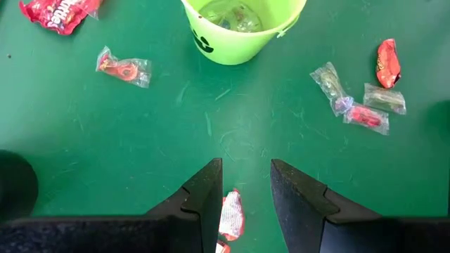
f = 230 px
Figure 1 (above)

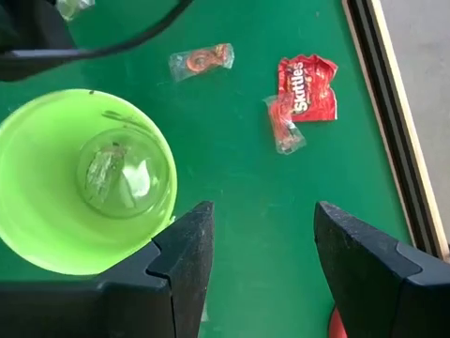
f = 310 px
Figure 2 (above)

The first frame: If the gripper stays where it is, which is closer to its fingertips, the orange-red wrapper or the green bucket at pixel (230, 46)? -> The green bucket
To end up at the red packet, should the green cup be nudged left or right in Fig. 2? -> Right
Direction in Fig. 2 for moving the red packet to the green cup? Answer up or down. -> Down
